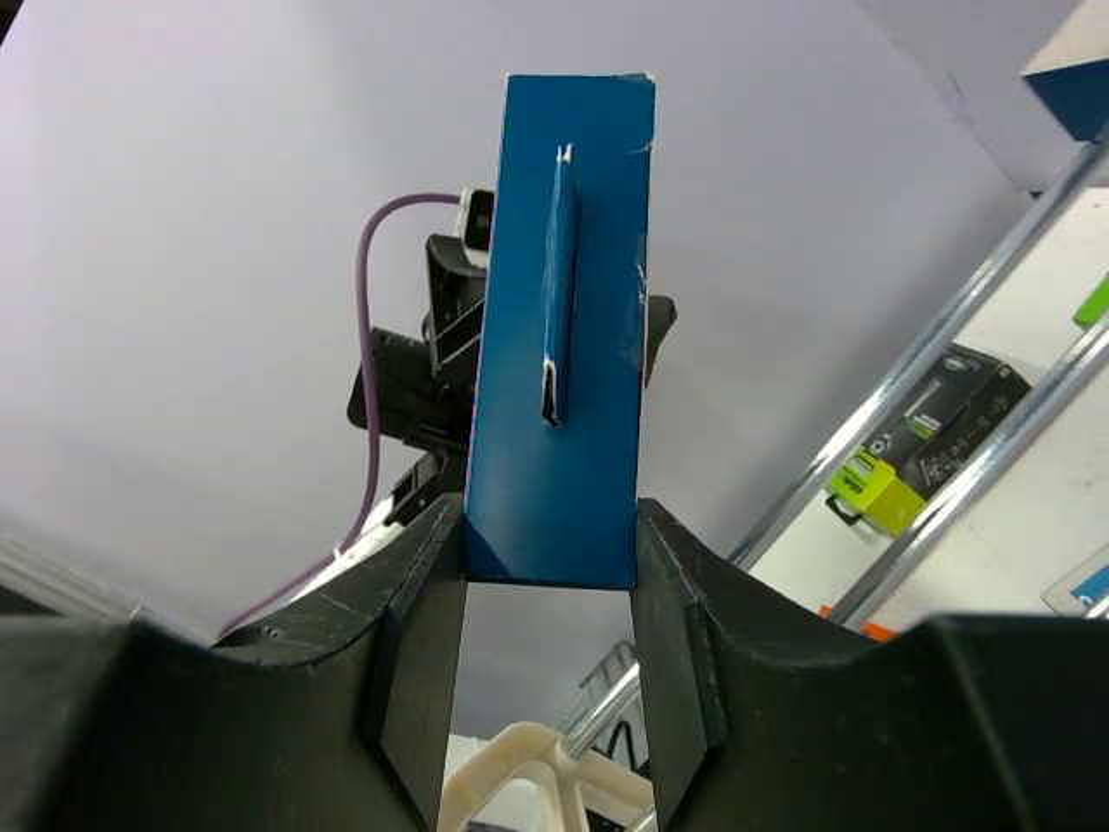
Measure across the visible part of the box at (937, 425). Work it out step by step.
Physical size ≈ 20.0 cm
Edges: (851, 524), (996, 359)
Apparent size = √((996 - 851)² + (524 - 359)²) = 220 px
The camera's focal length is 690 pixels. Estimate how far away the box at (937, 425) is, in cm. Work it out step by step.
Distance from the camera = focal length · physical size / apparent size = 690 · 20.0 / 220 = 62.7 cm
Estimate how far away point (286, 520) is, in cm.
79.8
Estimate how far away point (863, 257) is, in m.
0.794
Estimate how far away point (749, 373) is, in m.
0.821
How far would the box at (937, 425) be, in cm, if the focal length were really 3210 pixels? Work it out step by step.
Distance from the camera = focal length · physical size / apparent size = 3210 · 20.0 / 220 = 291.8 cm
